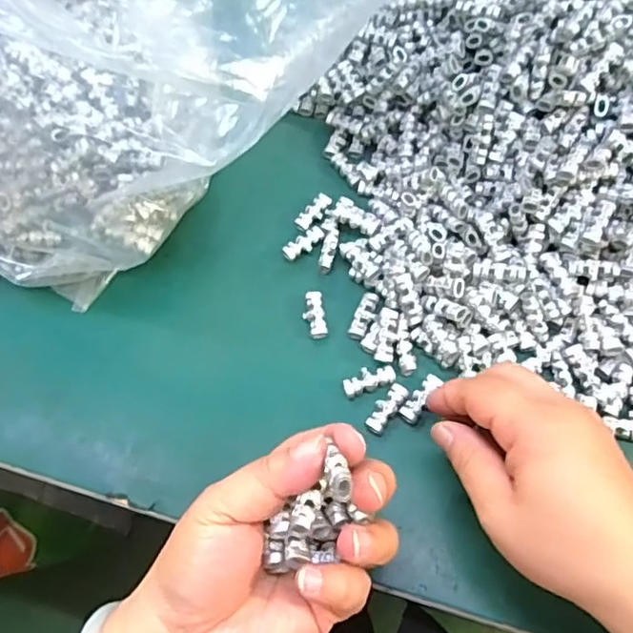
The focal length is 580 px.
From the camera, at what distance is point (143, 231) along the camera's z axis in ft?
1.168

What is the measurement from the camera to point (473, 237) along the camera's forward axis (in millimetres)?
360

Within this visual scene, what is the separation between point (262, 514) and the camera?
232 mm

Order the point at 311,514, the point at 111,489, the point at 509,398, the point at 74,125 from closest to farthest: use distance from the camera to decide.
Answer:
the point at 311,514
the point at 509,398
the point at 111,489
the point at 74,125

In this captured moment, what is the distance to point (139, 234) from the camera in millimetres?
353

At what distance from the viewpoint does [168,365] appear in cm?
35.2

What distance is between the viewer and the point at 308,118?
17.33 inches

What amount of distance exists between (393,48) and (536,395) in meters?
0.270

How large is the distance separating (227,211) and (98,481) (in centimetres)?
19.5

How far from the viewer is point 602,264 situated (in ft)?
1.124

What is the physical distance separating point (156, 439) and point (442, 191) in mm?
235

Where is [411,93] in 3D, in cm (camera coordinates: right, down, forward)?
(6.5, -15.2, 39.6)

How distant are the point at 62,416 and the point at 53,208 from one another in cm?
12.6

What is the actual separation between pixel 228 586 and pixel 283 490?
0.043m

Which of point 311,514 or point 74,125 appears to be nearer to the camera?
point 311,514

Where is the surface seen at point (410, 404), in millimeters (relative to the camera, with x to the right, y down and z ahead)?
(53, 49, 324)

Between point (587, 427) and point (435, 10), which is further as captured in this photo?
point (435, 10)

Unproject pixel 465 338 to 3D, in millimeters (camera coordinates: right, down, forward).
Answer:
(86, 13, 334)

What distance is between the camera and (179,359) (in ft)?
1.163

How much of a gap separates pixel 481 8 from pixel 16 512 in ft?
2.717

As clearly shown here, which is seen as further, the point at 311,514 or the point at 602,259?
the point at 602,259

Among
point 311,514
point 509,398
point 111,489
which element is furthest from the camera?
point 111,489

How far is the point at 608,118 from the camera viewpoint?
0.349 meters
